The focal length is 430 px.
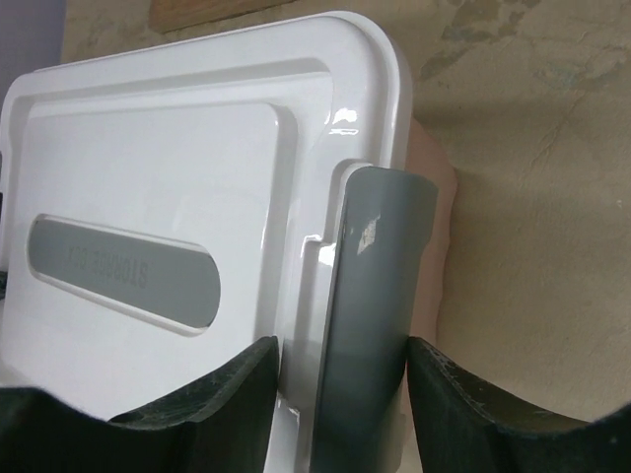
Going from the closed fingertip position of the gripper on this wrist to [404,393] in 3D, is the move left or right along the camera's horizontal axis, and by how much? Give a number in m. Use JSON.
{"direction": "right", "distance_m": 0.020}

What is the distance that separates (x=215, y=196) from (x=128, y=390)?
0.329 feet

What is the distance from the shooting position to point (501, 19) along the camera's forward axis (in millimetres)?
258

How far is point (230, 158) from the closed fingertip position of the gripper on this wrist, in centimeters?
8.3

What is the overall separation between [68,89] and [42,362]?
0.150 metres

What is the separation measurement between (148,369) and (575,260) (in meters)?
0.224

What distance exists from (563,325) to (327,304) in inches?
6.63

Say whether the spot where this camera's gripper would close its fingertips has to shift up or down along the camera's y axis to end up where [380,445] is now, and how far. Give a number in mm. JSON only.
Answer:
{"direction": "down", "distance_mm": 25}

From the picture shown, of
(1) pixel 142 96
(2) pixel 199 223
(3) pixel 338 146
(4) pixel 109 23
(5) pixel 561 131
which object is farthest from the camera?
(4) pixel 109 23

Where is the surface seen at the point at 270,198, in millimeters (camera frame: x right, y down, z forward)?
(-16, -14, 155)

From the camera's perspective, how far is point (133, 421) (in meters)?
0.073

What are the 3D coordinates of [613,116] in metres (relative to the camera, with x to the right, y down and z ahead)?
(0.162, -0.065, 0.219)

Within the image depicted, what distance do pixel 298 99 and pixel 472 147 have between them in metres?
0.151

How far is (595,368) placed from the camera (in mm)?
217

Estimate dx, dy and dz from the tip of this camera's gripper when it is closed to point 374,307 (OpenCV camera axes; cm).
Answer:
(0.8, -1.7, -2.3)

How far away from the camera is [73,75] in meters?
0.242

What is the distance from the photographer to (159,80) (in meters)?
0.197

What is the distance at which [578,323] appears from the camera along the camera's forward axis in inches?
8.79

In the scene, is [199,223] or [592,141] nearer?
[199,223]

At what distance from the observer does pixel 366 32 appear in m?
0.142

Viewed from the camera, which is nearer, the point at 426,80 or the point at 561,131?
the point at 561,131

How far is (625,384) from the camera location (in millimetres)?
209

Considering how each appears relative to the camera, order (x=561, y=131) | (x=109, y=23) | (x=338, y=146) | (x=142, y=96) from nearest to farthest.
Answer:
(x=338, y=146) < (x=142, y=96) < (x=561, y=131) < (x=109, y=23)

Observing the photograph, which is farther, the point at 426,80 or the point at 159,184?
the point at 426,80

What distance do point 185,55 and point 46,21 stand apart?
55.0 centimetres

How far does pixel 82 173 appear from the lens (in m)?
0.233

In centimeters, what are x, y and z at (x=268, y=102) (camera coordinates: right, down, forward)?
(-1.7, -4.9, 16.0)
